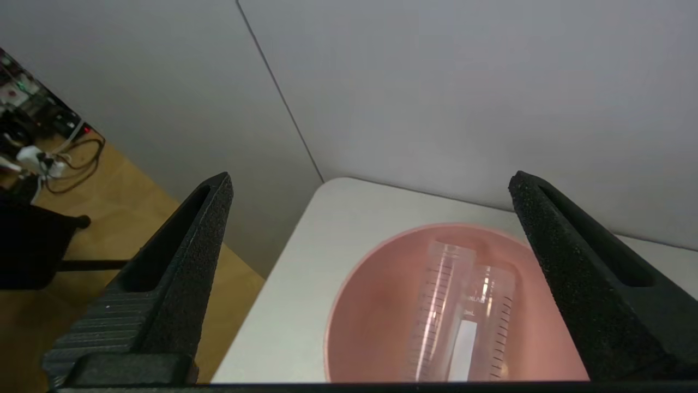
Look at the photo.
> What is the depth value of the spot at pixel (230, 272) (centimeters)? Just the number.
124.8
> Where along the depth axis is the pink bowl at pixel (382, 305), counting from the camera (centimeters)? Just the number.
25.6
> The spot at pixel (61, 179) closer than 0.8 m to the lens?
no
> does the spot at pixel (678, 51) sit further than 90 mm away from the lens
yes
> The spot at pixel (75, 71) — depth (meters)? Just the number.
0.419
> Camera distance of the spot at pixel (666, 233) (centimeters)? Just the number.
25.1
